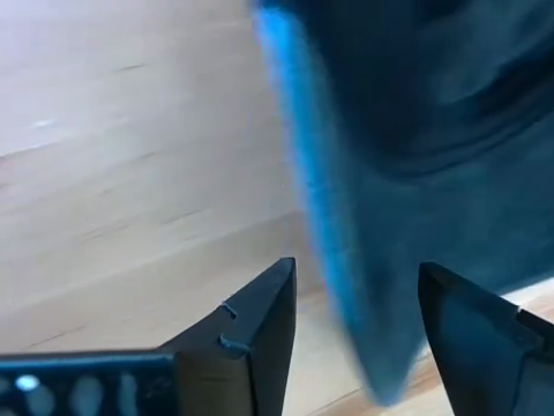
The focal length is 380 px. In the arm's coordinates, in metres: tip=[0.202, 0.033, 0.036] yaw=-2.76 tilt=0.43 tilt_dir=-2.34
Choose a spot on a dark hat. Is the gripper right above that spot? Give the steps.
Dark hat: pixel (483, 110)
Spot straight below the gripper: (299, 234)
Error right in the image ≈ 0.084 m
Error up in the image ≈ 0.054 m
Image right, in the arm's axes = (cos(yaw), sin(yaw)) = (cos(-2.76), sin(-2.76)) = (-0.928, -0.372)
Image up, in the arm's axes = (-sin(yaw), cos(yaw)) = (0.372, -0.928)
Move = error right × image right + error up × image up = 0.084 × (-0.928, -0.372) + 0.054 × (0.372, -0.928) = (-0.058, -0.081) m
New position = tip + move = (0.202, 0.033) + (-0.058, -0.081) = (0.144, -0.048) m
Length of the move = √((-0.058)² + (-0.081)²) = 0.100 m
Lined up (within 0.02 m)? 0.100 ≥ 0.02, so no
